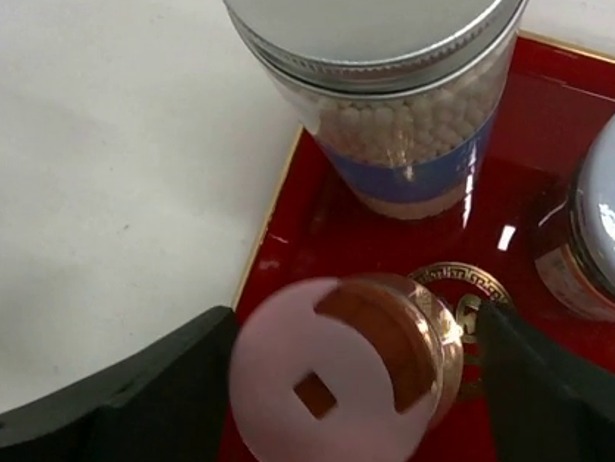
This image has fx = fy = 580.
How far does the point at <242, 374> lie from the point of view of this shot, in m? 0.129 metres.
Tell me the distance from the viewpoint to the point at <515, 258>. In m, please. 0.224 metres.
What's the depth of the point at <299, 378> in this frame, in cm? 12.5 centimetres.
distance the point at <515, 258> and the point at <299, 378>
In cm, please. 13.1 centimetres.
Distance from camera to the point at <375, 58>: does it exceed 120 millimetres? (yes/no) No.
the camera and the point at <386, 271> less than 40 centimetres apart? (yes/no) Yes.
